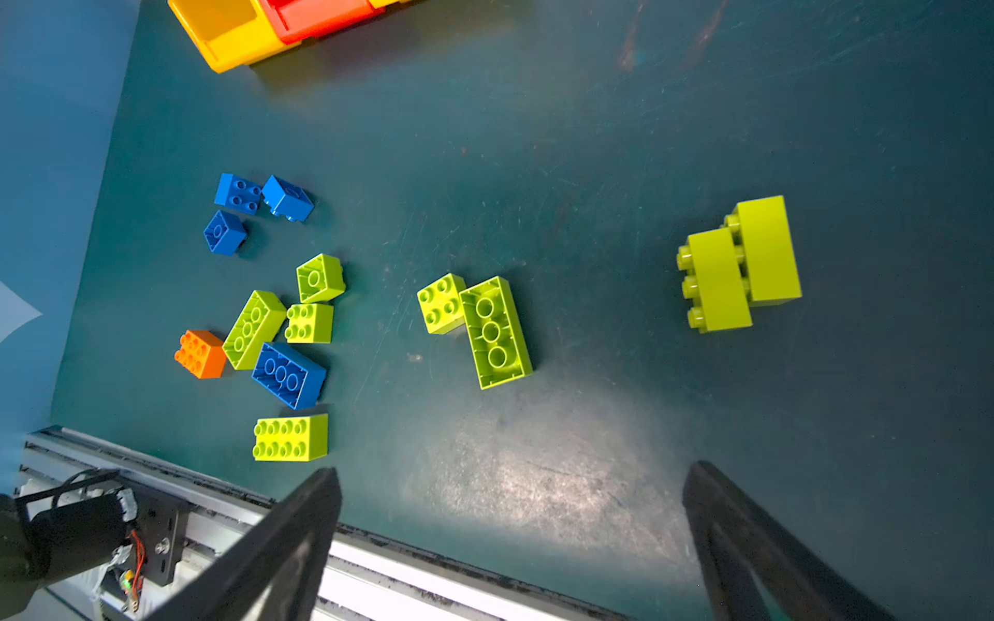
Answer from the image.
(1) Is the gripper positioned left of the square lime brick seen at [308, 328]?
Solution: No
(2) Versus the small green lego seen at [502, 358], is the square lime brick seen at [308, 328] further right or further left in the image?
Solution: Left
